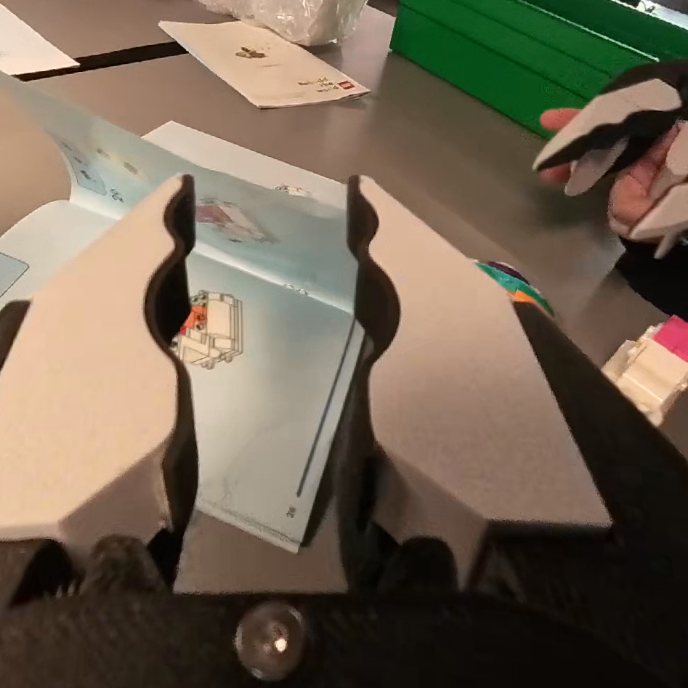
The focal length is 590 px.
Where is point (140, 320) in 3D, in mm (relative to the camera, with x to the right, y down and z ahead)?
(-32, -5, 88)

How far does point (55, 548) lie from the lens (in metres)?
0.064

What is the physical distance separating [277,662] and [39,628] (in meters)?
0.021

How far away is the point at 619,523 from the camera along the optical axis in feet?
0.235

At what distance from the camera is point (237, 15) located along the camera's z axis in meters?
0.550

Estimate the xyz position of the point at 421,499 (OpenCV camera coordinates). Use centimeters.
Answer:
(0.8, 1.7, 7.3)

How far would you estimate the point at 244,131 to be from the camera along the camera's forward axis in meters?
0.404

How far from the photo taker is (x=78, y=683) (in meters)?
0.051

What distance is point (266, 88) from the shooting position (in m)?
0.463

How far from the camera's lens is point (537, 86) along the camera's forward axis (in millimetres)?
534

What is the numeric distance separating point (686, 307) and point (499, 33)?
0.312 metres

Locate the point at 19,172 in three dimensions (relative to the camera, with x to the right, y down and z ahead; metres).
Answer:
(-0.183, -0.097, 0.297)

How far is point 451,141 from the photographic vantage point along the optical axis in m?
0.495

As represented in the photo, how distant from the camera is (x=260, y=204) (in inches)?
8.28
